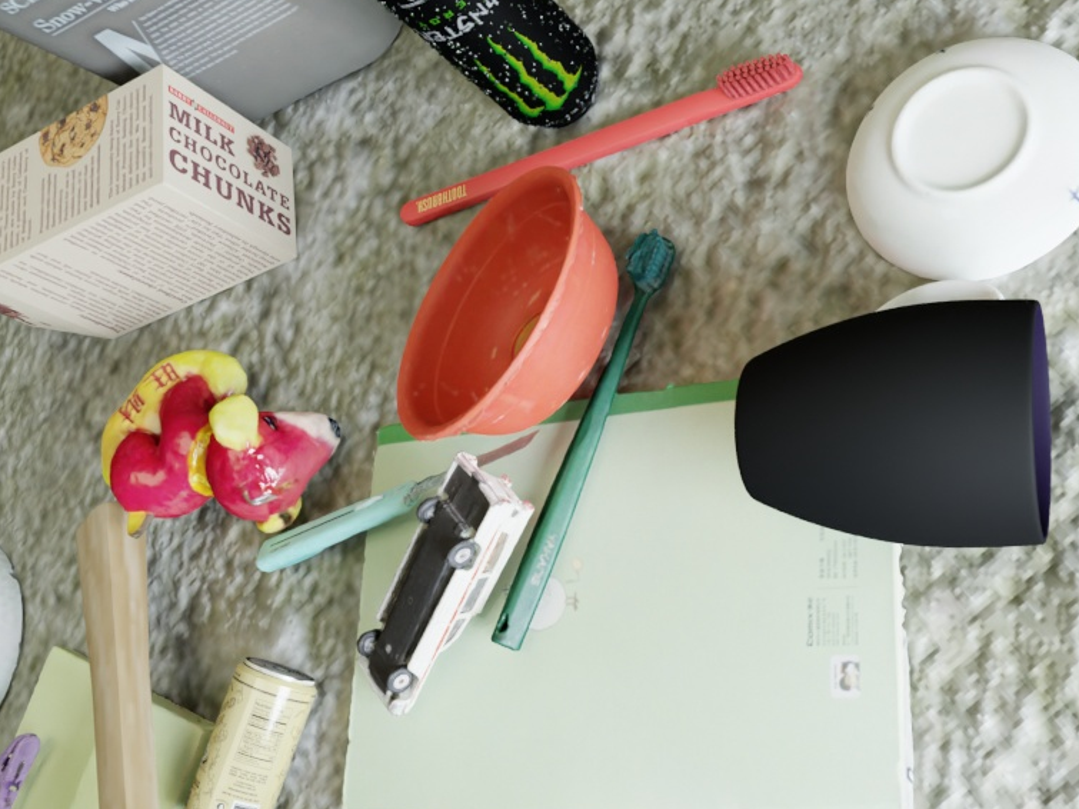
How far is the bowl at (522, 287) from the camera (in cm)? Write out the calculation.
Opposite edges: (567, 169), (432, 439)
Physical span ≈ 13.0 cm
Apparent span = √((567 - 432)² + (439 - 169)²) = 302 px
Focal length ≈ 1310 px
Distance from the camera = focal length × physical span / apparent span = 1310 × 13.0 / 302 = 56.4 cm
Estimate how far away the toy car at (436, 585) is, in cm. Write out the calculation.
Opposite edges: (504, 478), (384, 702)
Physical span ≈ 10.8 cm
Apparent span = √((504 - 384)² + (702 - 478)²) = 254 px
Distance from the camera = focal length × physical span / apparent span = 1310 × 10.8 / 254 = 55.7 cm
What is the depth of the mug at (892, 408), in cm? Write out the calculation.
Opposite edges: (734, 424), (1049, 424)
Physical span ≈ 11.3 cm
Apparent span = 1049 - 734 = 315 px
Distance from the camera = focal length × physical span / apparent span = 1310 × 11.3 / 315 = 47.0 cm
